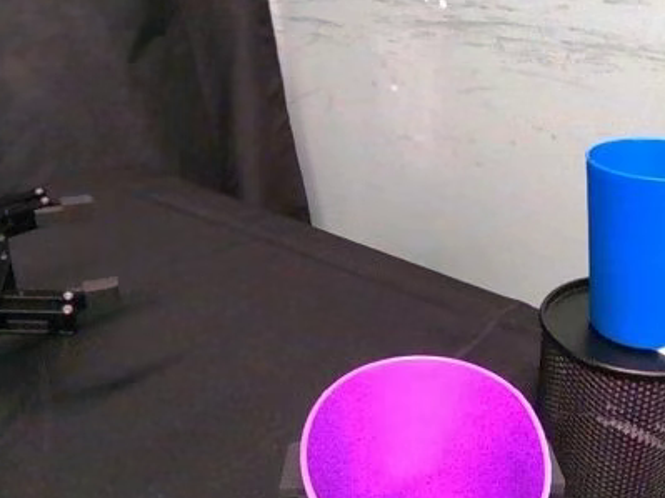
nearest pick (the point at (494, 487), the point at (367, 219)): the point at (494, 487)
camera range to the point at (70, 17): 80.0 cm
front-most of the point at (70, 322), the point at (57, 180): the point at (70, 322)
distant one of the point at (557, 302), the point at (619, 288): the point at (557, 302)
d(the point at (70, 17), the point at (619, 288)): 74.2 cm
